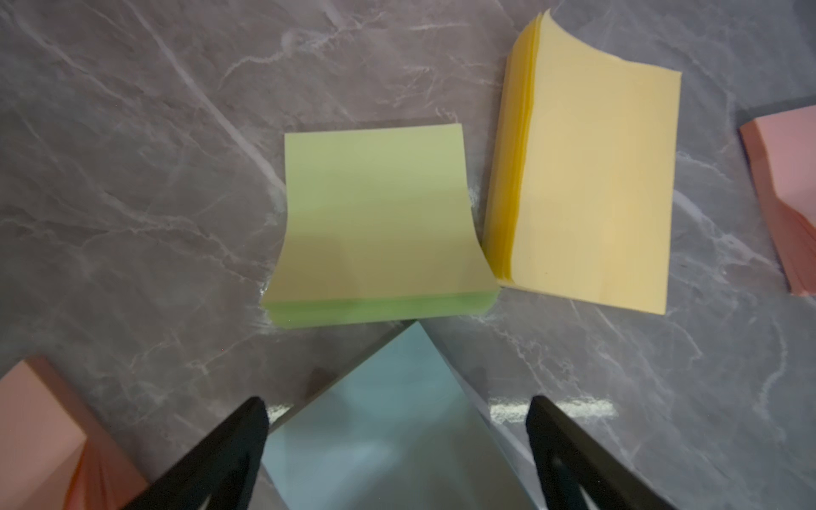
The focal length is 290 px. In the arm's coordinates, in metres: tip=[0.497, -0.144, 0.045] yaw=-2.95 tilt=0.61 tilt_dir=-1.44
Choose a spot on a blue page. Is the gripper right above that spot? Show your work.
Blue page: pixel (389, 443)
Where the gripper would land: (397, 396)
Gap right in the picture ≈ -0.003 m
Gap up in the picture ≈ -0.016 m
Picture right, in the arm's axes = (cos(yaw), sin(yaw)) = (cos(-2.95), sin(-2.95)) = (-0.982, -0.190)
Picture up, in the arm's axes = (-sin(yaw), cos(yaw)) = (0.190, -0.982)
Move = gap right × picture right + gap up × picture up = -0.003 × (-0.982, -0.190) + (-0.016) × (0.190, -0.982) = (0.000, 0.016) m
Goal = tip + move = (0.497, -0.144) + (0.000, 0.016) = (0.497, -0.128) m
Distance to move = √(0.000² + 0.016²) = 0.016 m
Lined up (within 0.02 m)? 0.016 < 0.02, so yes
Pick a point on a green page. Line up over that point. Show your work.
Green page: pixel (386, 211)
Where the gripper would land: (397, 396)
Gap right in the picture ≈ -0.004 m
Gap up in the picture ≈ 0.068 m
Picture right, in the arm's axes = (cos(yaw), sin(yaw)) = (cos(-2.95), sin(-2.95)) = (-0.982, -0.190)
Picture up, in the arm's axes = (-sin(yaw), cos(yaw)) = (0.190, -0.982)
Move = gap right × picture right + gap up × picture up = -0.004 × (-0.982, -0.190) + 0.068 × (0.190, -0.982) = (0.017, -0.066) m
Goal = tip + move = (0.497, -0.144) + (0.017, -0.066) = (0.514, -0.210) m
Distance to move = √(0.017² + (-0.066)²) = 0.068 m
Already lined up (within 0.02 m)? 0.068 ≥ 0.02, so no
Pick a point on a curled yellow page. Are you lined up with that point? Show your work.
Curled yellow page: pixel (587, 225)
Where the gripper would land: (397, 396)
Gap right in the picture ≈ 0.077 m
Gap up in the picture ≈ 0.061 m
Picture right, in the arm's axes = (cos(yaw), sin(yaw)) = (cos(-2.95), sin(-2.95)) = (-0.982, -0.190)
Picture up, in the arm's axes = (-sin(yaw), cos(yaw)) = (0.190, -0.982)
Move = gap right × picture right + gap up × picture up = 0.077 × (-0.982, -0.190) + 0.061 × (0.190, -0.982) = (-0.064, -0.075) m
Goal = tip + move = (0.497, -0.144) + (-0.064, -0.075) = (0.433, -0.219) m
Distance to move = √((-0.064)² + (-0.075)²) = 0.099 m
Lined up (within 0.02 m)? 0.099 ≥ 0.02, so no
